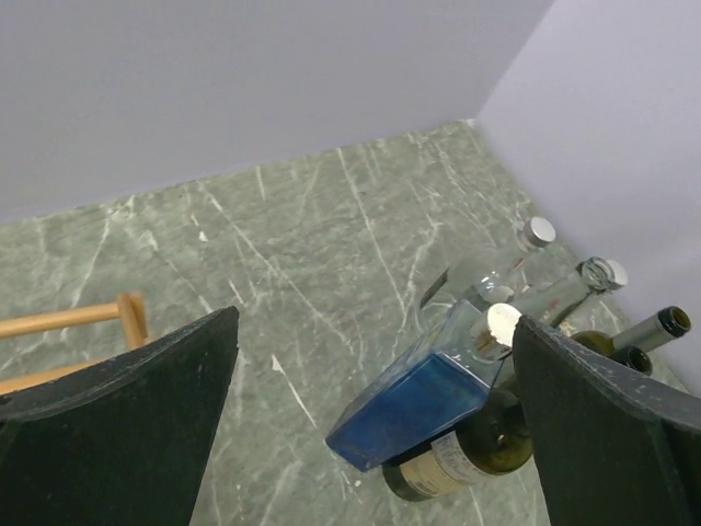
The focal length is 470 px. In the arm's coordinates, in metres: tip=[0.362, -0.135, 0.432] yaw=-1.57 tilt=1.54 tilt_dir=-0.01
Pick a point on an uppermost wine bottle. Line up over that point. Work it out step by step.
Uppermost wine bottle: pixel (485, 276)
Going straight down, the gripper lands at: (230, 523)
Gap right in the image ≈ 0.222 m
Gap up in the image ≈ 0.255 m
Image right, in the arm's axes = (cos(yaw), sin(yaw)) = (cos(-1.57), sin(-1.57)) = (0.001, -1.000)
Image up, in the arm's axes = (-sin(yaw), cos(yaw)) = (1.000, 0.001)
Move = gap right × image right + gap up × image up = 0.222 × (0.001, -1.000) + 0.255 × (1.000, 0.001) = (0.255, -0.222) m
New position = tip + move = (0.362, -0.135) + (0.255, -0.222) = (0.617, -0.357) m
Length of the move = √(0.255² + (-0.222)²) = 0.338 m
Already lined up (within 0.02 m)? 0.338 ≥ 0.02, so no
